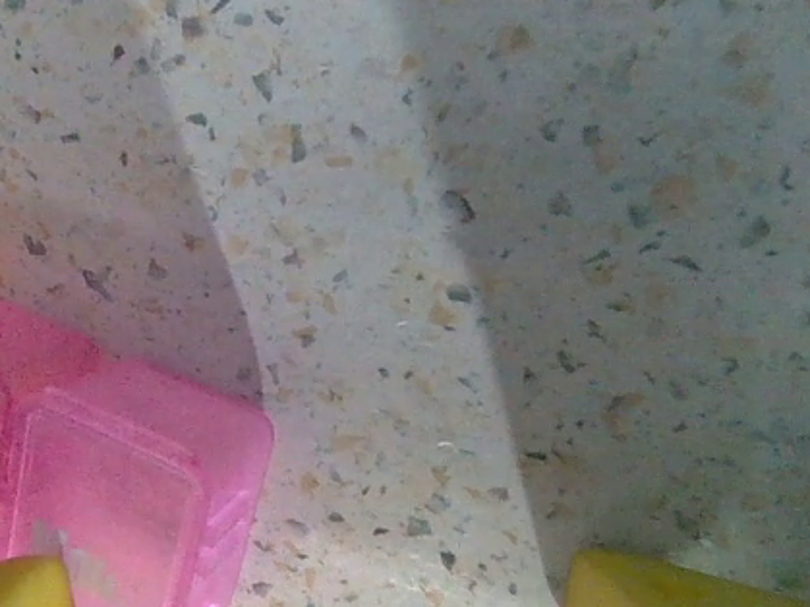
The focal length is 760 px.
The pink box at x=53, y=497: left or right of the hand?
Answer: left
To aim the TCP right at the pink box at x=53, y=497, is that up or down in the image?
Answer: up
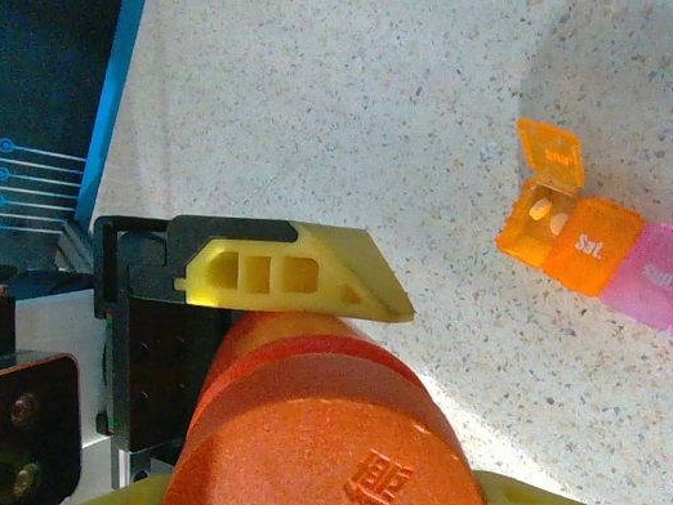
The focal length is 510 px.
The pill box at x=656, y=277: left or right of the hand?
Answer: right
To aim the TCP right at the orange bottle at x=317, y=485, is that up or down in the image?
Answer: up
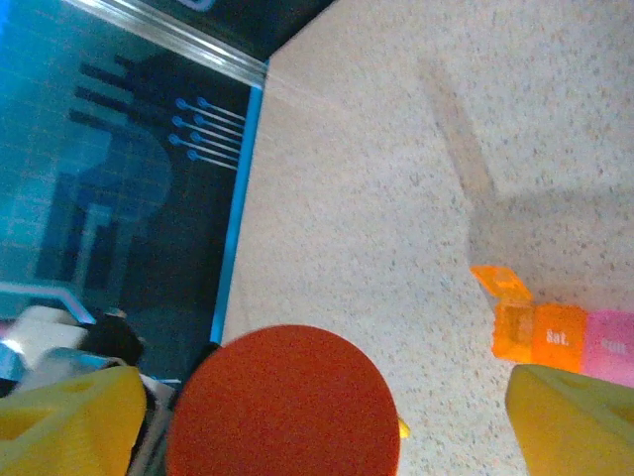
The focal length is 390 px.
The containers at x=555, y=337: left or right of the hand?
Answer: right
